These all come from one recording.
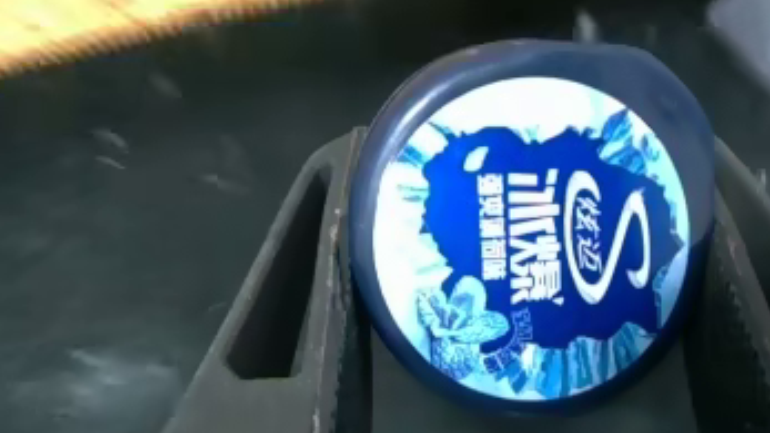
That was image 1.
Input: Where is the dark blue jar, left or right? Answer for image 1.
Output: right
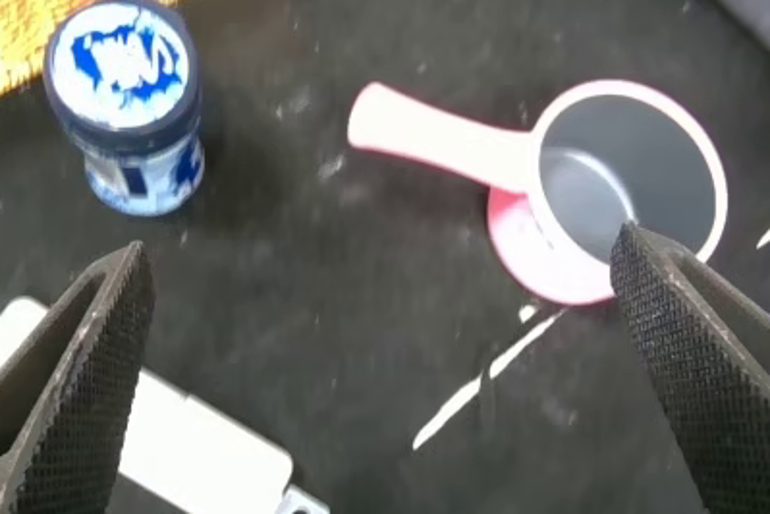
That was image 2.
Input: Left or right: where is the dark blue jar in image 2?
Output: left
